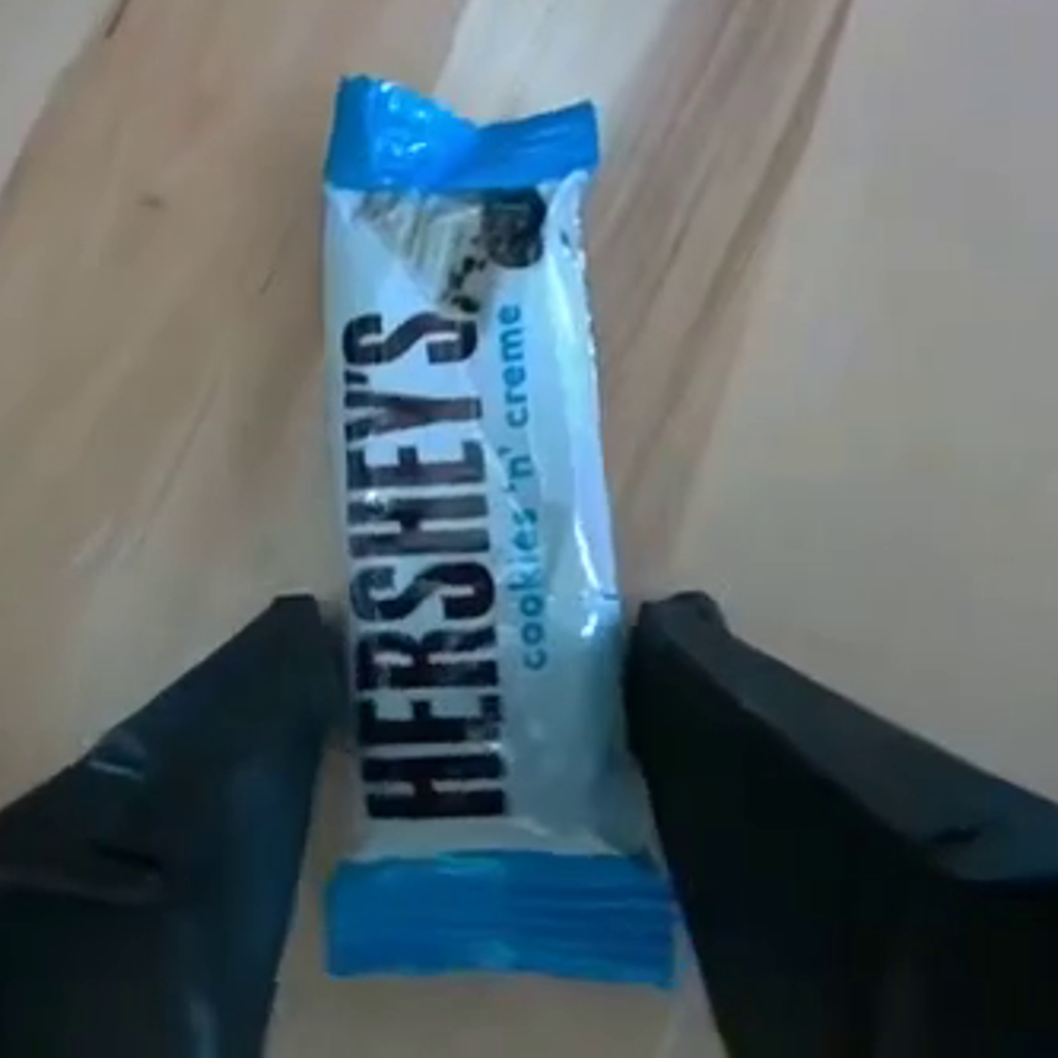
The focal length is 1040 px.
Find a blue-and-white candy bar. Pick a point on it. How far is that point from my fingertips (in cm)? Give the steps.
Where the fingertips would meet: pixel (496, 655), depth ≈ 10.9 cm
Blue-and-white candy bar: pixel (474, 519), depth ≈ 9.2 cm
Forward = object depth - fingertip depth = 9.2 - 10.9 = -1.7 cm
Right of the fingertips ≈ -0.4 cm
Down from the fingertips ≈ -1.5 cm
Distance = √(forward² + right² + down²) = √((-1.7)² + (-0.4)² + (-1.5)²) = 2.3 cm
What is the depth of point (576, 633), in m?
0.090
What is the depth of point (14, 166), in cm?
10.8
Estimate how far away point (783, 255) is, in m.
0.103
